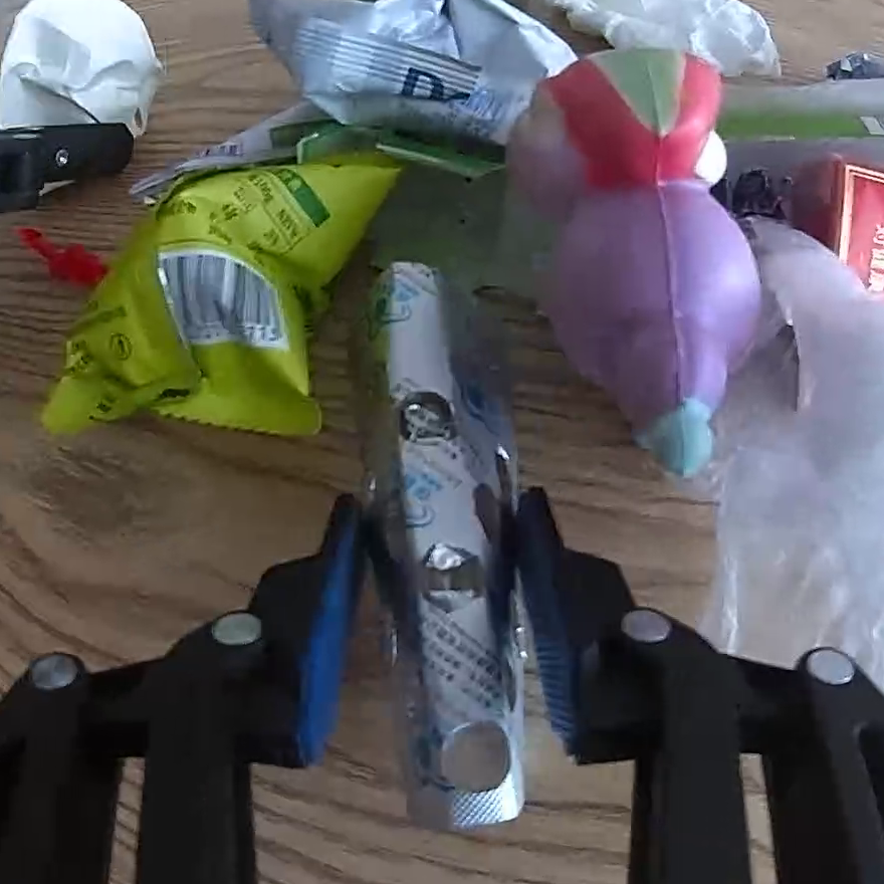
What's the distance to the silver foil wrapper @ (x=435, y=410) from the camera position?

11.2 centimeters

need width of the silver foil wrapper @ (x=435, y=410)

2.3 centimeters

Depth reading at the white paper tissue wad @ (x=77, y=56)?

16.9 centimeters

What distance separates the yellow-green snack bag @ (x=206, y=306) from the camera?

10.9 centimeters

